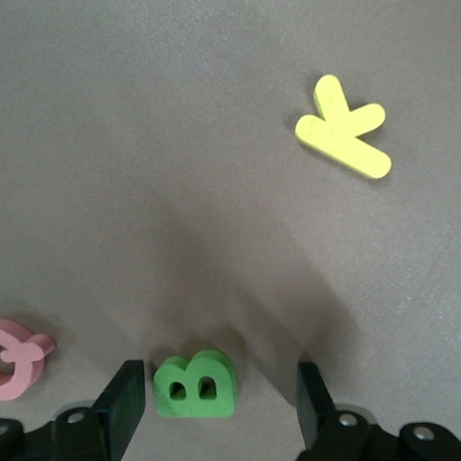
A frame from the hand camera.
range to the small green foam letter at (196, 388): 14.6 centimetres
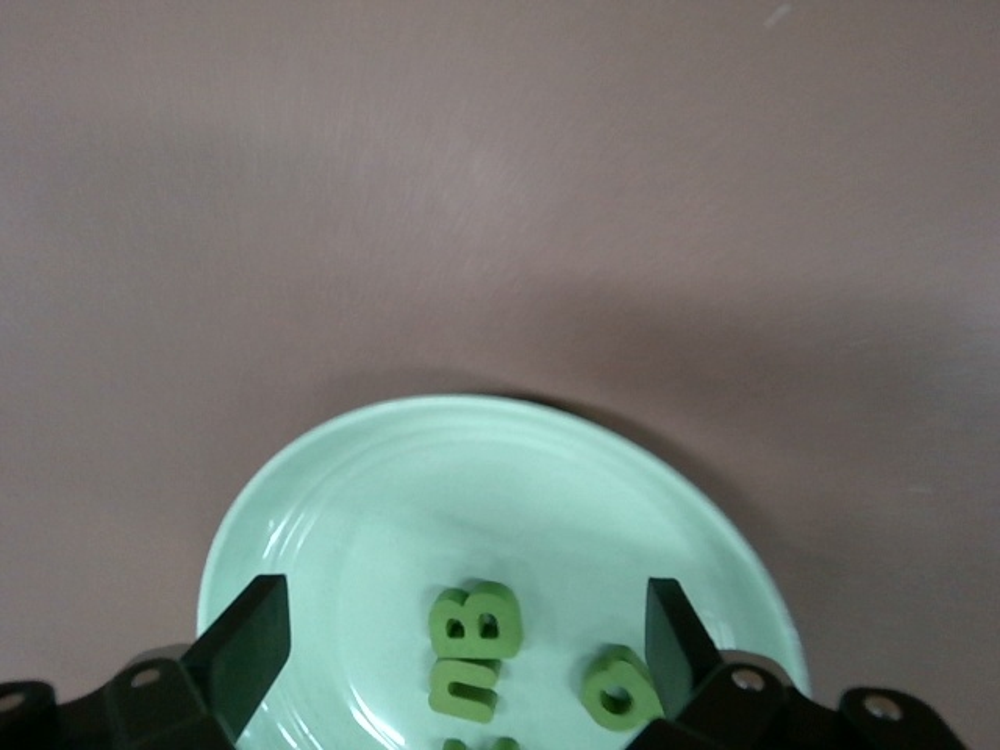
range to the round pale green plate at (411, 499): 21.0 centimetres
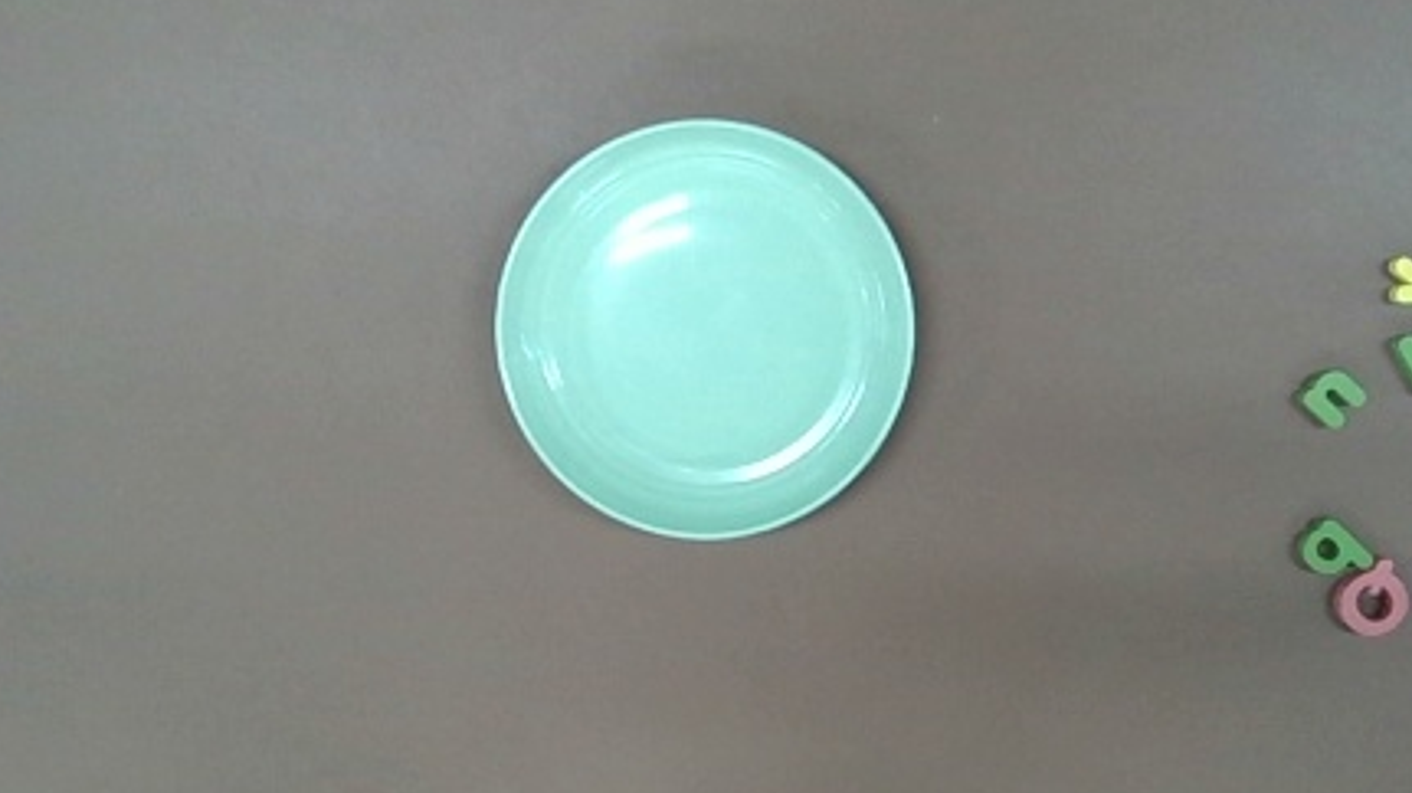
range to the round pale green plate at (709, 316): 62.4 centimetres
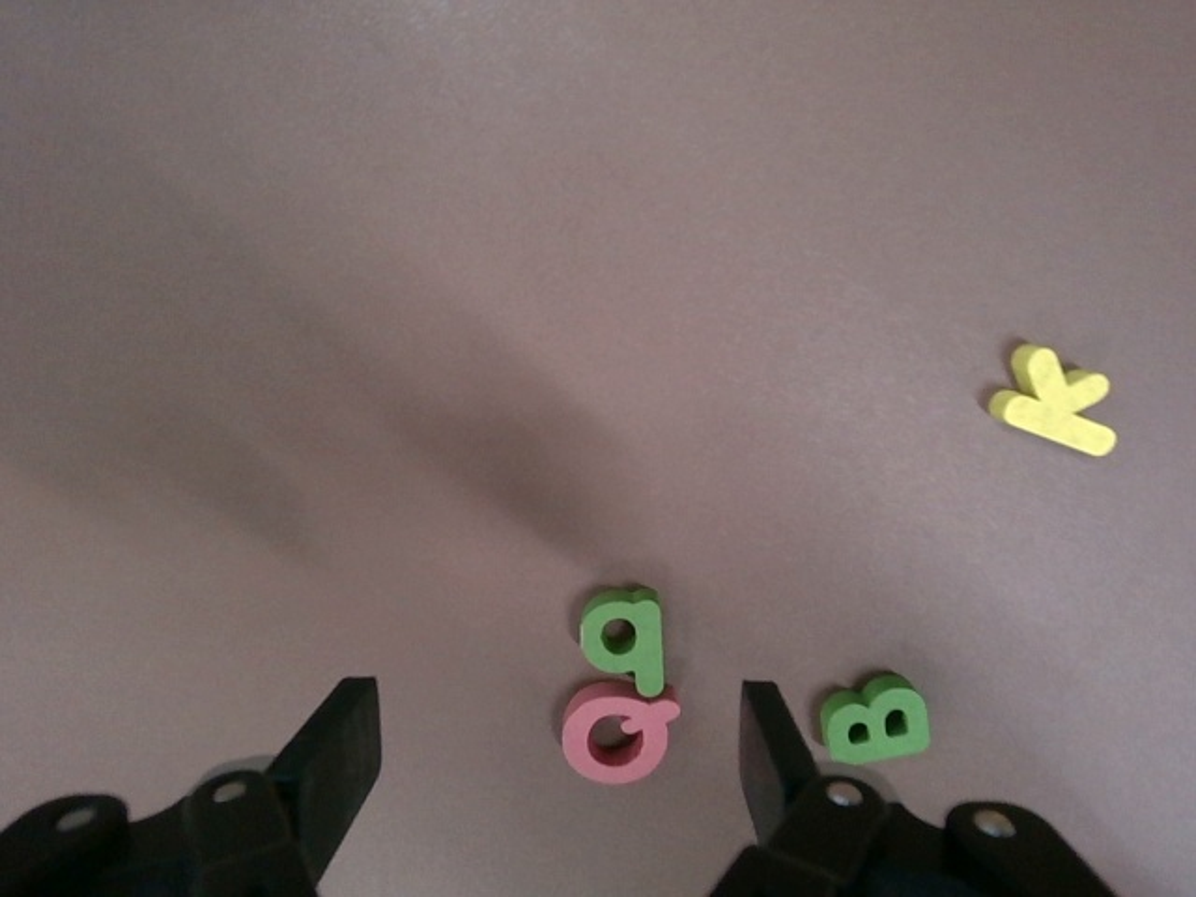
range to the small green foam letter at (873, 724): 22.0 centimetres
